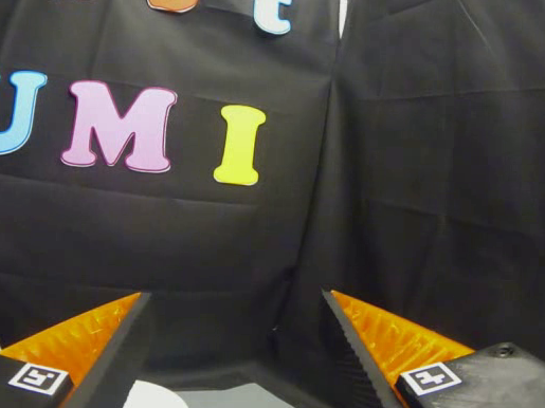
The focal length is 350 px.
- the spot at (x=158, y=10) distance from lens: 988 millimetres.
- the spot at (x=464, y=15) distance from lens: 719 millimetres.
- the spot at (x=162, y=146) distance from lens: 1061 millimetres.
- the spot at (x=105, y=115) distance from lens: 975 millimetres.
